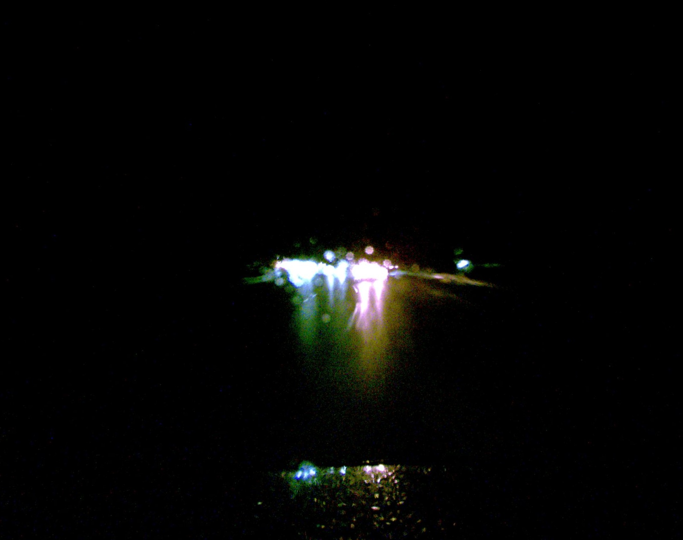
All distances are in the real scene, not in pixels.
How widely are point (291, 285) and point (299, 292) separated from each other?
8331mm

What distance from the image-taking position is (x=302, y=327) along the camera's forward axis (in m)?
10.7

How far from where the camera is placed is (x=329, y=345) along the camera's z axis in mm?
8229

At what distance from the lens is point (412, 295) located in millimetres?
17922

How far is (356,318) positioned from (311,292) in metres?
11.9

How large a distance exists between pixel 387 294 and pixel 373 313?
259 inches

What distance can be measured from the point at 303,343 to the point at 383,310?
5.02 meters

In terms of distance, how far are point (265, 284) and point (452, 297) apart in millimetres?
18487

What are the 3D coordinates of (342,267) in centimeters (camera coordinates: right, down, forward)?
(20, -28, 5565)

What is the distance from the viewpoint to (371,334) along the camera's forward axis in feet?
29.8

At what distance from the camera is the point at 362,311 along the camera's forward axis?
43.2 ft

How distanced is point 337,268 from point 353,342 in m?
46.9

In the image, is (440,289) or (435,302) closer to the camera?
(435,302)

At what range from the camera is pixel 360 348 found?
760cm

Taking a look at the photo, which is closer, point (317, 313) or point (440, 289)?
point (317, 313)

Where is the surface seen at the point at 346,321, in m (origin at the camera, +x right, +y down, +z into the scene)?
(0.15, 1.47, 11.06)

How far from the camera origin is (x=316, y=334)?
9403 millimetres

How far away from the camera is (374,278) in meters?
33.9

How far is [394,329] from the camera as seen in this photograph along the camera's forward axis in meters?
9.47

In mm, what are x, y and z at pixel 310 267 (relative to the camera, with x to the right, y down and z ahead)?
(-5469, -522, 70218)
